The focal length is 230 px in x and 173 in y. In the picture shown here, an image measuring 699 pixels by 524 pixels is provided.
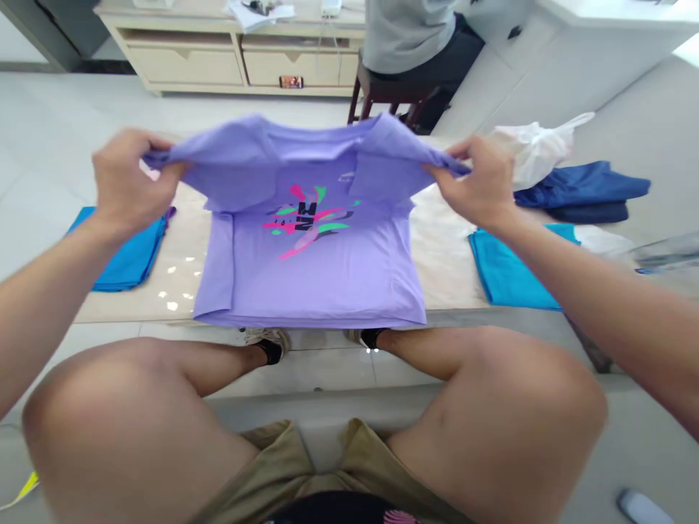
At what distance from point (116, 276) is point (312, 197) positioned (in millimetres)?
423

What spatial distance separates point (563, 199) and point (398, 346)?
601mm

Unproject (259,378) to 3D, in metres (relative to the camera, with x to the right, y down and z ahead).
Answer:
(-0.303, 0.518, 0.718)

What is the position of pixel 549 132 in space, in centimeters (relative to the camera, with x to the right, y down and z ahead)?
(42.4, -37.2, 55.2)

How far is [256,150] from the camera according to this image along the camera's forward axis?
0.265 metres

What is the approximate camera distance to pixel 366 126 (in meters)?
0.282

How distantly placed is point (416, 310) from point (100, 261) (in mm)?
474

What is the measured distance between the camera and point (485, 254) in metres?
0.524

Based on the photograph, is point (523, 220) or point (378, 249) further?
point (378, 249)

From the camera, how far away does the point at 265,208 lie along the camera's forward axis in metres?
0.487

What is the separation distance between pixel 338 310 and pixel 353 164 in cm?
33.7

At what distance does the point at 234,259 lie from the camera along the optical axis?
437mm

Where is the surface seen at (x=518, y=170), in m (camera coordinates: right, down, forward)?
(0.371, -0.274, 0.564)

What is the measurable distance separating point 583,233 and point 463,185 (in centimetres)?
52.1

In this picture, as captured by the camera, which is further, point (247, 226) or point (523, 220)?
point (247, 226)

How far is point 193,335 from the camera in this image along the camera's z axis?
706 millimetres

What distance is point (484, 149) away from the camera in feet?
0.900

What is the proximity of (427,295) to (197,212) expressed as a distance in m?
0.545

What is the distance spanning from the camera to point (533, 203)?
2.037 ft

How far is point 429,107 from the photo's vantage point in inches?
40.22
